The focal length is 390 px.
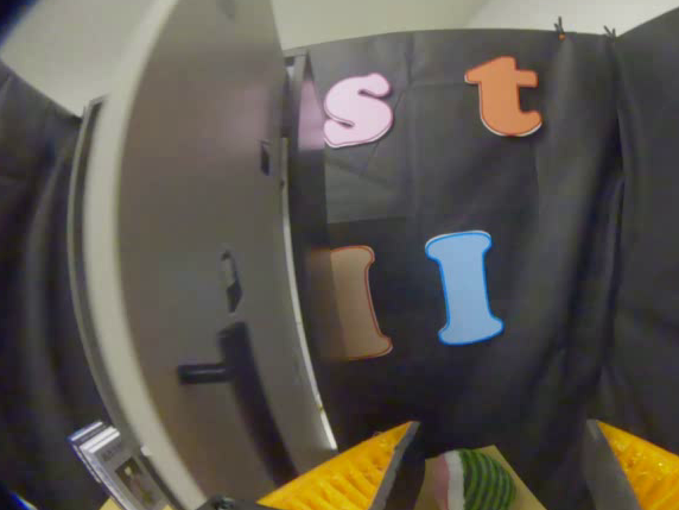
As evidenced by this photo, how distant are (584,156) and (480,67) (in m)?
0.37

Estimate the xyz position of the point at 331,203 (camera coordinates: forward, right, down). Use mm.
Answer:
(908, -23, -133)

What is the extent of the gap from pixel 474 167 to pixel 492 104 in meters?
0.19

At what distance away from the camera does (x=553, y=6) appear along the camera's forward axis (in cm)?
102.0

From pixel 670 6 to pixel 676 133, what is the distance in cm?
44.2

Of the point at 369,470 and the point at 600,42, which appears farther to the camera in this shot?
the point at 600,42

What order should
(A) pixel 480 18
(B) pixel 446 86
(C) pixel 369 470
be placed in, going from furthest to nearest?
1. (A) pixel 480 18
2. (B) pixel 446 86
3. (C) pixel 369 470

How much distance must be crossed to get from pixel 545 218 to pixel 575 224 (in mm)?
70

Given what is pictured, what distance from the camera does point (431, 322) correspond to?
0.87 meters

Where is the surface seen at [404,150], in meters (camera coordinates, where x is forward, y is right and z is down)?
(0.867, 0.135, -0.275)

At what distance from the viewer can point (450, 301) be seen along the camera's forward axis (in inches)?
33.30

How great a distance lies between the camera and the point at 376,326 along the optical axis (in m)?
0.90

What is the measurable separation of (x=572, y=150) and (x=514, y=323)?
0.49 metres

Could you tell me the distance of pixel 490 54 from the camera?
2.669ft

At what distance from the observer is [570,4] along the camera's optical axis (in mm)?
921

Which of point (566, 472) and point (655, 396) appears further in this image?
point (566, 472)

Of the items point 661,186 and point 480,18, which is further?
point 480,18

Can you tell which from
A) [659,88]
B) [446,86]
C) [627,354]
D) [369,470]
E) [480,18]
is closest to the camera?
[369,470]

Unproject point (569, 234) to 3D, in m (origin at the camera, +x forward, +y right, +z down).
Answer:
(0.742, 0.495, -0.057)

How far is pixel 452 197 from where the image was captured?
2.756 feet

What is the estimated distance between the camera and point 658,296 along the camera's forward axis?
24.00 inches

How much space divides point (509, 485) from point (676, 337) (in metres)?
0.51

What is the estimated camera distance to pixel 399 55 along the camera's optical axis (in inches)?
34.57
